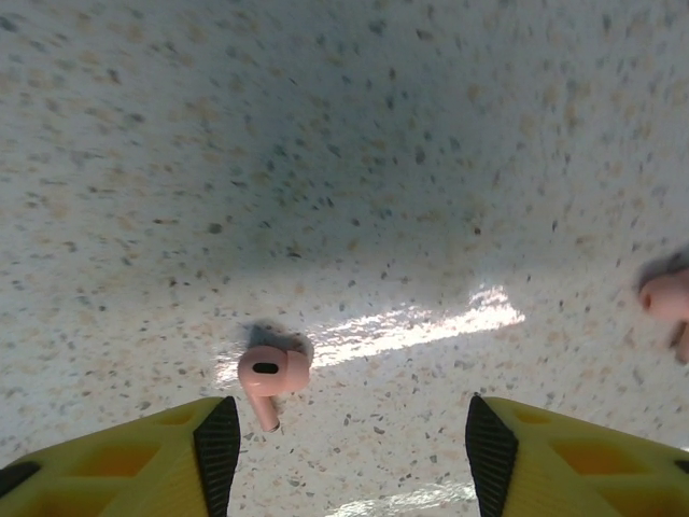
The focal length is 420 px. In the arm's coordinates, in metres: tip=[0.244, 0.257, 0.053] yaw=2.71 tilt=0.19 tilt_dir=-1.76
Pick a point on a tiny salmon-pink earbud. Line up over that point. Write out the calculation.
Tiny salmon-pink earbud: at (271, 371)
Where the gripper would land: (357, 336)
Gap right in the picture ≈ -0.026 m
Gap up in the picture ≈ -0.006 m
Picture right, in the arm's axes = (cos(yaw), sin(yaw)) = (cos(2.71), sin(2.71)) = (-0.908, 0.418)
Picture up, in the arm's axes = (-sin(yaw), cos(yaw)) = (-0.418, -0.908)
Move = gap right · picture right + gap up · picture up = -0.026 · (-0.908, 0.418) + (-0.006) · (-0.418, -0.908) = (0.026, -0.005) m
Goal = tip + move = (0.244, 0.257) + (0.026, -0.005) = (0.270, 0.252) m
Distance to move = √(0.026² + (-0.005)²) = 0.026 m
Lined up before moving (within 0.02 m)? 0.026 ≥ 0.02, so no
